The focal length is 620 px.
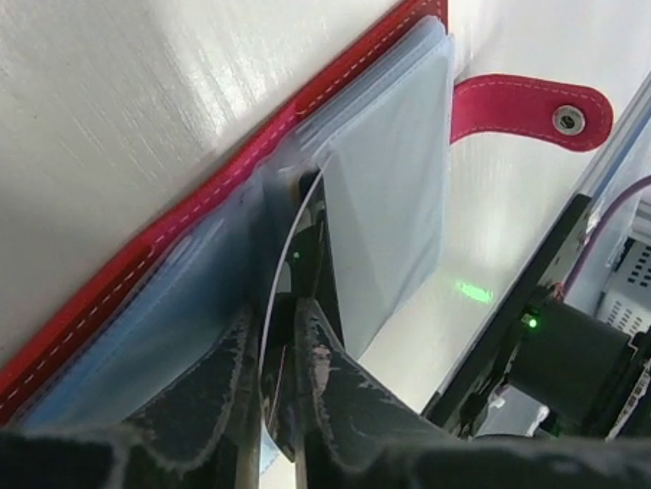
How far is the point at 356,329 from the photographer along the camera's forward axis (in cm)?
18.6

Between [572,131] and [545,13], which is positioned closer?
[572,131]

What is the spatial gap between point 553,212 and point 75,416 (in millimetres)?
343

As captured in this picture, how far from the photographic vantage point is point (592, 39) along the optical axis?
29.5 cm

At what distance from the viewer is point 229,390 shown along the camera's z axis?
0.086 meters

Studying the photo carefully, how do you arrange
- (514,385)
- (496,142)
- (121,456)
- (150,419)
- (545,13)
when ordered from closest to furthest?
(121,456)
(150,419)
(545,13)
(496,142)
(514,385)

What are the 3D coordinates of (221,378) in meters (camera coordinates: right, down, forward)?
(-0.015, 0.019, 0.090)

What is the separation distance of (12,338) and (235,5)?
0.223 feet

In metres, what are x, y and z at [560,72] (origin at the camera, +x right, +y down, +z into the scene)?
(0.102, -0.075, 0.277)

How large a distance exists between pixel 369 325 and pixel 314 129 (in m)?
0.080

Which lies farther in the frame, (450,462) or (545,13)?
(545,13)

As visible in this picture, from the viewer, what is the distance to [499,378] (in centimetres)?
40.3

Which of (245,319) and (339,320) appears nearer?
(245,319)

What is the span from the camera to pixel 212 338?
134 millimetres

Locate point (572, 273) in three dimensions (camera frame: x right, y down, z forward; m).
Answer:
(0.194, 0.022, 0.505)

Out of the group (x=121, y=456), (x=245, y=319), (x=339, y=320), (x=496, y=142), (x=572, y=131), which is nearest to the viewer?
(x=121, y=456)

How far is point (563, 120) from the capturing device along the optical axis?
18.9 centimetres

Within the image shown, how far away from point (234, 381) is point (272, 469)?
134 millimetres

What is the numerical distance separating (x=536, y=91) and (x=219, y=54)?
114 millimetres

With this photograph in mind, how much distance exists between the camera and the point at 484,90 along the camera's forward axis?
0.194 m

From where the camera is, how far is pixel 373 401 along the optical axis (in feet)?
0.273

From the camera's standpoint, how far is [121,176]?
0.103 m

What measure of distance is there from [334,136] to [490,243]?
0.189 meters
